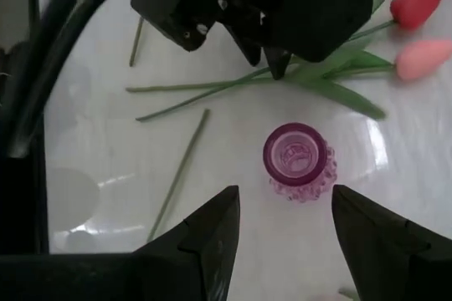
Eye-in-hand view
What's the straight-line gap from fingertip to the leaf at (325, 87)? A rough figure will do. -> 0.19 m
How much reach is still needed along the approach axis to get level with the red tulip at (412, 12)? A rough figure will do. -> 0.17 m
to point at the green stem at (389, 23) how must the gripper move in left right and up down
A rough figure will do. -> right 0.12 m / up 0.08 m
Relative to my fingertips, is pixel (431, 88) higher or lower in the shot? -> higher
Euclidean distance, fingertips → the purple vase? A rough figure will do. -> 0.06 m
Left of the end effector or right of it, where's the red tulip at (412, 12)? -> right
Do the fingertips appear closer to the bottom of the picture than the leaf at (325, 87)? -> yes
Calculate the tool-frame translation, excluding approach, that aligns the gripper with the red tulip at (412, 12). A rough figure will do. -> right 0.12 m / up 0.09 m
